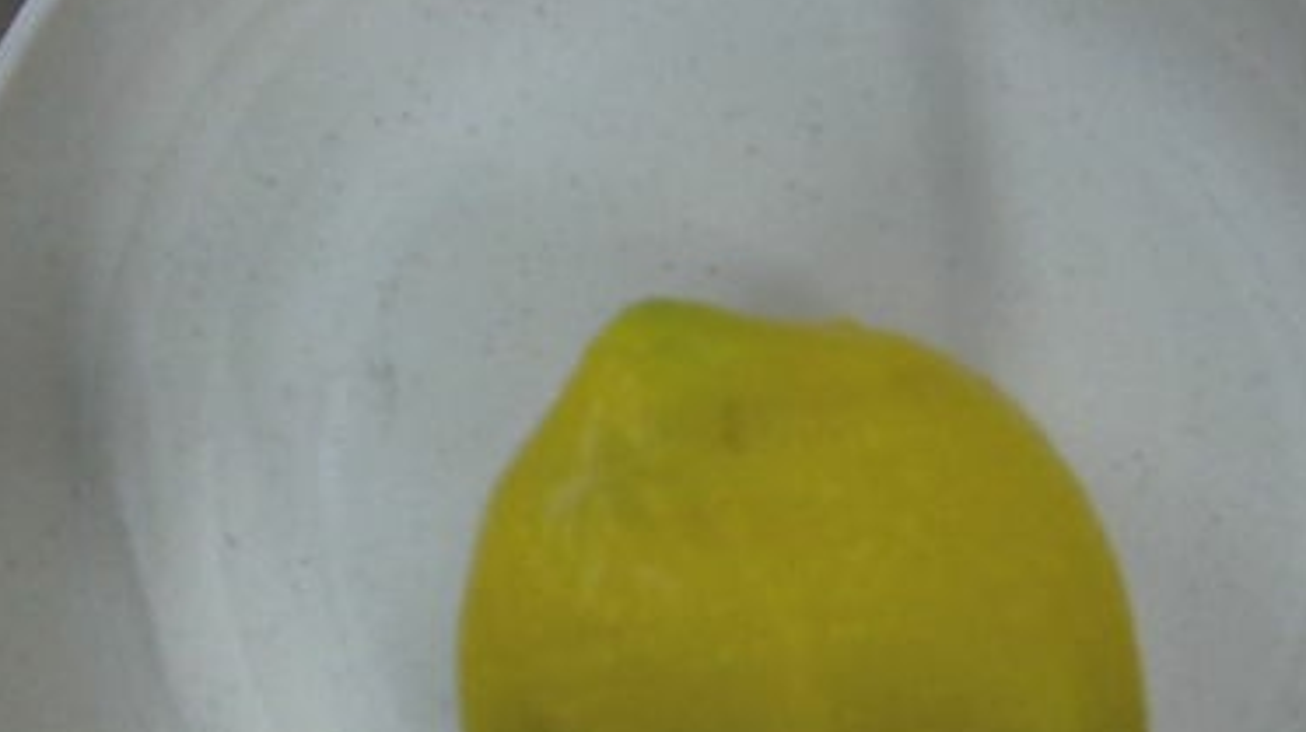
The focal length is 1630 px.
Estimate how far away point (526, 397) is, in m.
0.193
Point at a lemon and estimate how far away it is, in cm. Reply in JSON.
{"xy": [807, 702], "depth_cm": 13.6}
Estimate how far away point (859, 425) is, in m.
0.141
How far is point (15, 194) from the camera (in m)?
0.178
